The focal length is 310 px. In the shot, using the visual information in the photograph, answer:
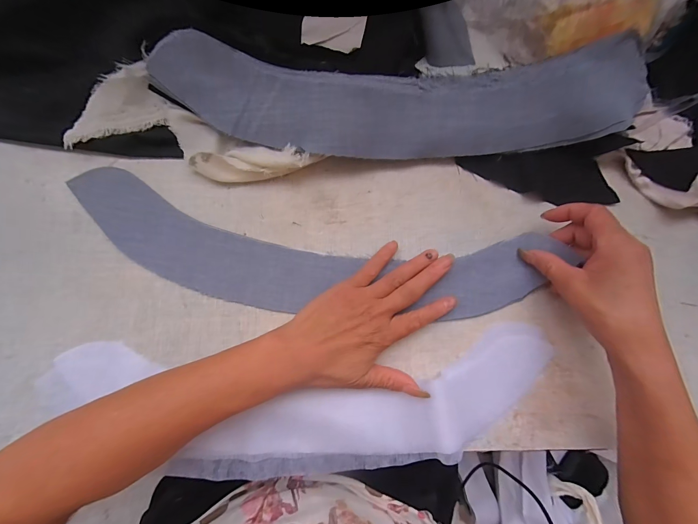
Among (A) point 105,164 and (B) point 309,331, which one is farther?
(A) point 105,164

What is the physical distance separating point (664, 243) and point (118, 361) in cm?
54.3

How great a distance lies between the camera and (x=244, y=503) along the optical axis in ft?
1.054

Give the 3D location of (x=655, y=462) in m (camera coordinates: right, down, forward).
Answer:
(0.221, 0.144, 0.223)

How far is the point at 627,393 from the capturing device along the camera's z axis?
0.234 meters

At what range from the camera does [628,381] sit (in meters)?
0.232

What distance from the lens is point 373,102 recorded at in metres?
0.276

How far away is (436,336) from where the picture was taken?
0.295 metres

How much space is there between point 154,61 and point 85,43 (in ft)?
0.290

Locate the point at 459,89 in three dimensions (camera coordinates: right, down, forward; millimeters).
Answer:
(105, -164, 295)

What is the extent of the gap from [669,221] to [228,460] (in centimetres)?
48.9

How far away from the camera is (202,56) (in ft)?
0.893

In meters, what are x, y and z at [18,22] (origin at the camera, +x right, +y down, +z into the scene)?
(-0.289, -0.209, 0.270)

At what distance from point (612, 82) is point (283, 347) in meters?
0.387

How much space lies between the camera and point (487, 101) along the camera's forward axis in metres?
0.289

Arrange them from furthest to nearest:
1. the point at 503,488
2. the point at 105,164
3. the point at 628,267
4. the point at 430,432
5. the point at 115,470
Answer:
the point at 503,488 > the point at 105,164 > the point at 430,432 > the point at 628,267 > the point at 115,470

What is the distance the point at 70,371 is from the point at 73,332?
3.3 cm

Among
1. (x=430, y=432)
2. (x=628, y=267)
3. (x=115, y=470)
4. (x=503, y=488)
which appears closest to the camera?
(x=115, y=470)

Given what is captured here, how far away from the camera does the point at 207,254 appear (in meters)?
0.289

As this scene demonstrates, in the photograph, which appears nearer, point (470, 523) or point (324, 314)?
point (324, 314)

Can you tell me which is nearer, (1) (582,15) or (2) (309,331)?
(2) (309,331)

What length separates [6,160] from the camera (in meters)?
0.295

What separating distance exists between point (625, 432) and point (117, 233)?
464 millimetres
